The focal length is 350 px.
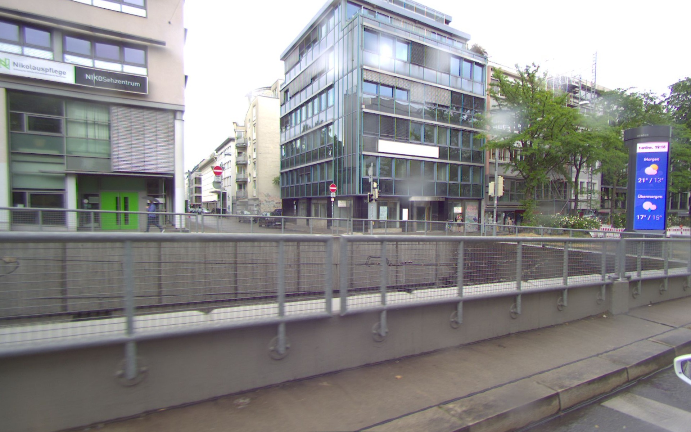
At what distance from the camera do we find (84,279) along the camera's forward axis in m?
8.63

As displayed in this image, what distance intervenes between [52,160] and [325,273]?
16.0 m

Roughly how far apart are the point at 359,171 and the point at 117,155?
50.6 ft

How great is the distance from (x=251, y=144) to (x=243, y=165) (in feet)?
18.8

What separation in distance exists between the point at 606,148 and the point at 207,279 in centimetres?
3541

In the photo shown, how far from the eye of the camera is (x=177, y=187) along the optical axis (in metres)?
20.3

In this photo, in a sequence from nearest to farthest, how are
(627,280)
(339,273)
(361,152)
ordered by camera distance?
(627,280), (339,273), (361,152)

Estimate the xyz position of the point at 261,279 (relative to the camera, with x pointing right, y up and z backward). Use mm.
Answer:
(-2667, -1786, -10848)

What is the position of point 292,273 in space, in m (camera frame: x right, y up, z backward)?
(-1.77, -1.70, -11.32)

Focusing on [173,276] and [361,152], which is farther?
[361,152]

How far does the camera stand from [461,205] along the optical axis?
33564 millimetres

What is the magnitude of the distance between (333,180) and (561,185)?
89.4 ft

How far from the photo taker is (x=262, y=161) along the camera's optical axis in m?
52.8

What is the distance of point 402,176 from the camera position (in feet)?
95.8

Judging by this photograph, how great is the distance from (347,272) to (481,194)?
2578 centimetres

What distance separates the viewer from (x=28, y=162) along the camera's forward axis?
17384 millimetres

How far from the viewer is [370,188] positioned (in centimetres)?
2304

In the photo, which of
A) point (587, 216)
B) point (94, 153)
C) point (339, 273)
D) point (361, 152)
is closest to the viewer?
point (339, 273)

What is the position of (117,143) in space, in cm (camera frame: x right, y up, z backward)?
(-1242, 388, -1906)

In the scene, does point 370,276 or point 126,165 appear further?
point 126,165

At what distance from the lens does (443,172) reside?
1263 inches

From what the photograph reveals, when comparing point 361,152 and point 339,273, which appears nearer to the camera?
point 339,273

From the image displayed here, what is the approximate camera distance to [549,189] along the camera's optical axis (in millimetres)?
38662
